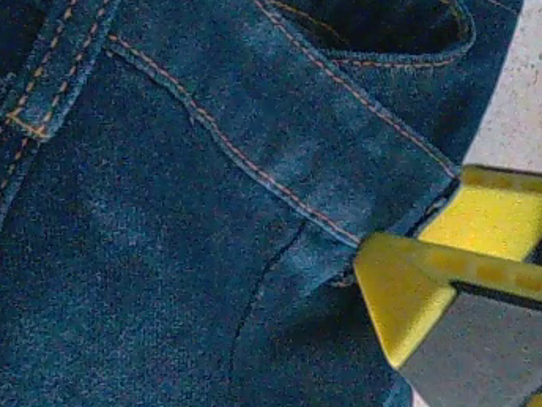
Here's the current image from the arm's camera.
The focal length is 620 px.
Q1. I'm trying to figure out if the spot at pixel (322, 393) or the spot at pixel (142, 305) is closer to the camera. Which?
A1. spot at pixel (142, 305)

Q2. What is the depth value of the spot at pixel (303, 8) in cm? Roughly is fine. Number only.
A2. 21

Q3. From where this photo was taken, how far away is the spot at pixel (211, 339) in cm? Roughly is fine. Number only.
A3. 17

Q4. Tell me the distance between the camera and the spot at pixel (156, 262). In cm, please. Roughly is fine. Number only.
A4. 15

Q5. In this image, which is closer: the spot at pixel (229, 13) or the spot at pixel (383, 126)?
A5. spot at pixel (229, 13)

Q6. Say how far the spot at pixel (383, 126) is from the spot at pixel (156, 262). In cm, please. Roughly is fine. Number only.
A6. 8

